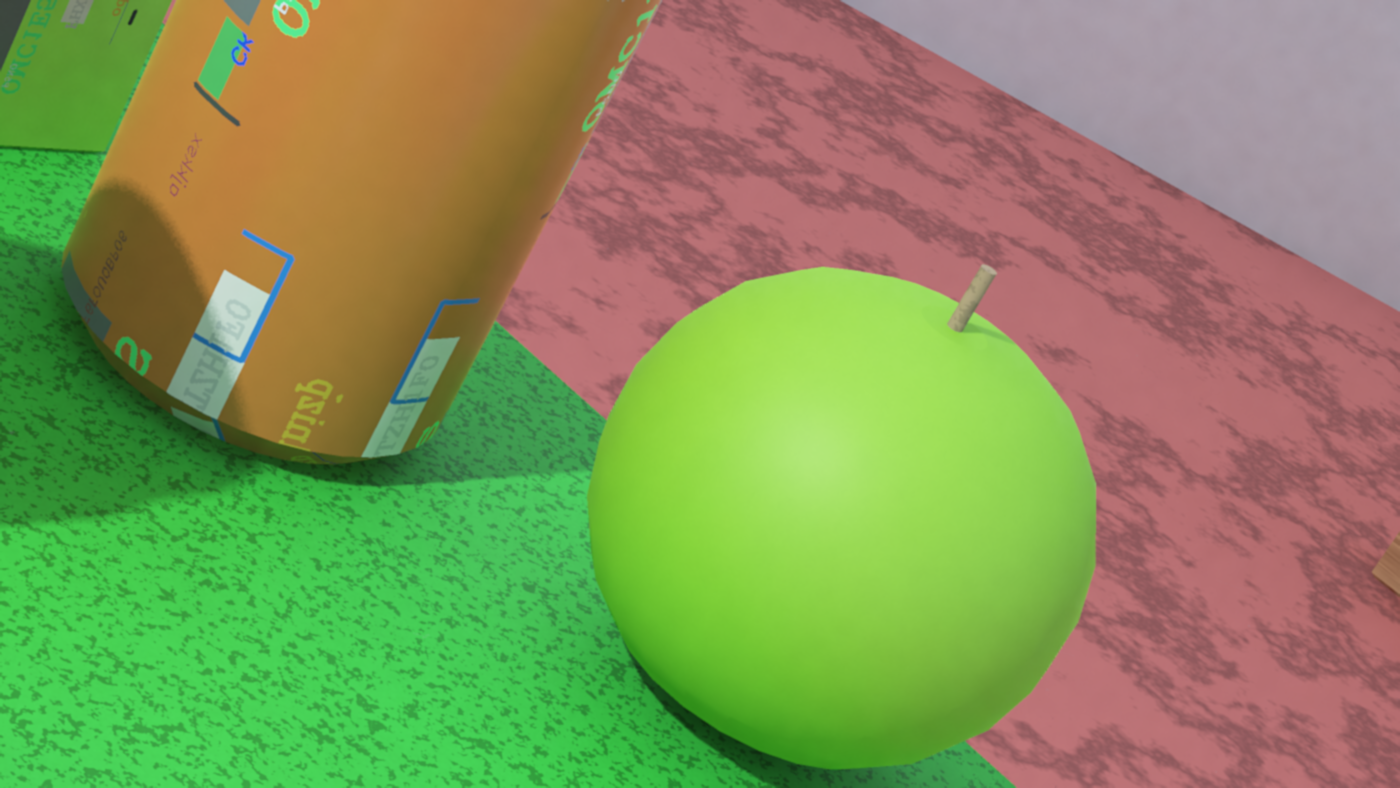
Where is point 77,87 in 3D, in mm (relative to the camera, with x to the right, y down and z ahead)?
(-102, -50, 521)

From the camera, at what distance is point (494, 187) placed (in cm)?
45.5

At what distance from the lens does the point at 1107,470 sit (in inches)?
107.28

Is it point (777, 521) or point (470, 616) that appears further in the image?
point (470, 616)

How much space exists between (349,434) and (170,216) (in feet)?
0.14

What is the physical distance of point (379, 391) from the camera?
0.47 metres

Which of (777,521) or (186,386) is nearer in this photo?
(777,521)

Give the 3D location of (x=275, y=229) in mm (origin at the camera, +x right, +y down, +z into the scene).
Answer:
(-61, -23, 452)

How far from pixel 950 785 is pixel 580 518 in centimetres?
7.3

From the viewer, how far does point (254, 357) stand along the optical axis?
46.0cm

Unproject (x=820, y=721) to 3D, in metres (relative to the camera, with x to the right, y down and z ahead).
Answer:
(0.017, 0.046, 0.442)

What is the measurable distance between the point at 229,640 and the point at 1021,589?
0.11 meters

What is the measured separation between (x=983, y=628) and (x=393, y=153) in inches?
4.18

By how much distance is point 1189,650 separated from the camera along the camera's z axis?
8.173 feet

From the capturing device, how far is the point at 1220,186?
3.51 meters

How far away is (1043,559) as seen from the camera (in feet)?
1.45

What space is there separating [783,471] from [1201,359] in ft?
8.82

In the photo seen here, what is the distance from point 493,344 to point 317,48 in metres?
0.11

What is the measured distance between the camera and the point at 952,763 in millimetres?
495

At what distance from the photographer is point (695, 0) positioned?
327.4 centimetres
